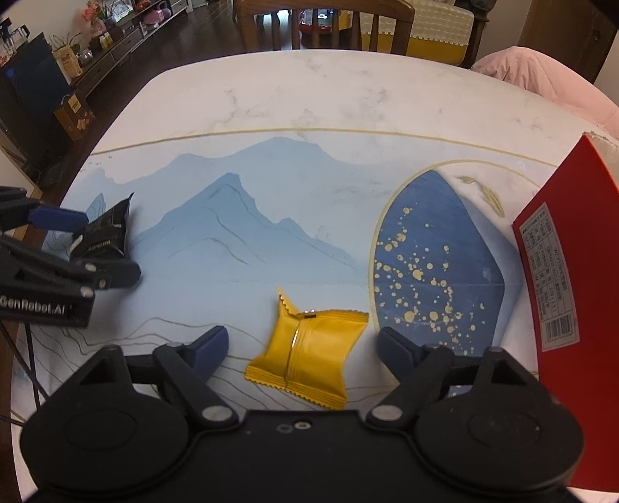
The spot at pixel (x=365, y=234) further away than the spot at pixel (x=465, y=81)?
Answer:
no
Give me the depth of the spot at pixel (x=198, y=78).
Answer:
approx. 29.8 centimeters
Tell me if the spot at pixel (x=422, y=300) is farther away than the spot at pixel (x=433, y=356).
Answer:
yes
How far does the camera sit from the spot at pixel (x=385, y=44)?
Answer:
approx. 127.9 centimeters
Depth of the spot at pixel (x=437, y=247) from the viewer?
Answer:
approx. 18.8 centimeters
